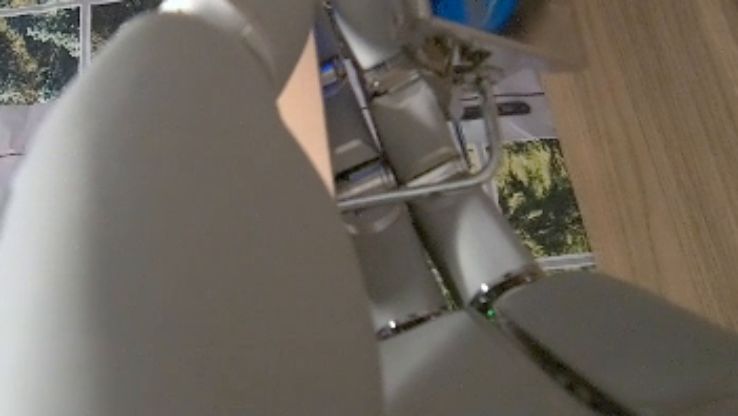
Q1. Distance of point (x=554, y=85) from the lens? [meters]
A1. 0.528 m.

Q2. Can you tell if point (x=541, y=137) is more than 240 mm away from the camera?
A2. Yes.

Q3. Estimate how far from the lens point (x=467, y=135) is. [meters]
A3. 0.506 m.

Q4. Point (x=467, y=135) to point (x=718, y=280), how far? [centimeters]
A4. 21.3 cm.

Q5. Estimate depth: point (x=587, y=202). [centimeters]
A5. 50.0 cm.

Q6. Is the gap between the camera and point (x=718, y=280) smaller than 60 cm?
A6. Yes.

